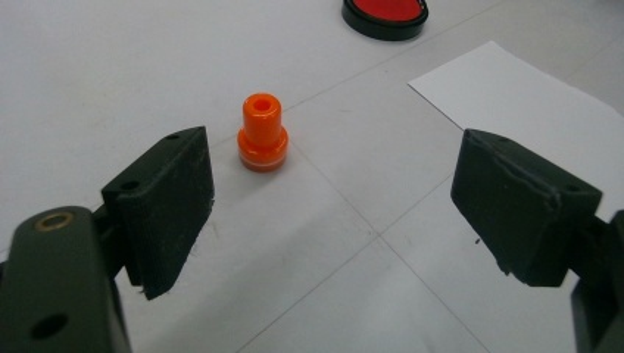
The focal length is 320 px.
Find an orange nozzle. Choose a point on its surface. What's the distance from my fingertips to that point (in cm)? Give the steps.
Where the fingertips would meet: pixel (326, 162), depth ~ 10.8 cm
Orange nozzle: pixel (262, 136), depth ~ 15.1 cm
Ahead = object depth - fingertip depth = 15.1 - 10.8 = 4.3 cm
Right of the fingertips ~ -2.8 cm
Down from the fingertips ~ -1.4 cm
Straight-line distance = sqrt(ahead**2 + right**2 + down**2) = sqrt(4.3**2 + (-2.8)**2 + (-1.4)**2) = 5.3 cm
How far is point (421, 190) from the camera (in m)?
0.17
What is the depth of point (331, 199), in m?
0.16
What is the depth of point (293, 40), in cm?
23.2
